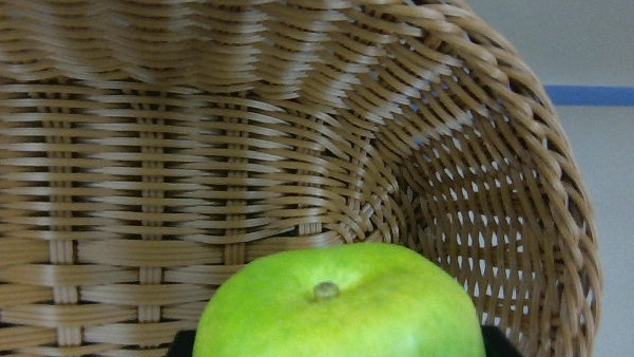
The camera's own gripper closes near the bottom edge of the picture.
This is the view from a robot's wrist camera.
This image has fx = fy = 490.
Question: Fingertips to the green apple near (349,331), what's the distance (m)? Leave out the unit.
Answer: 0.045

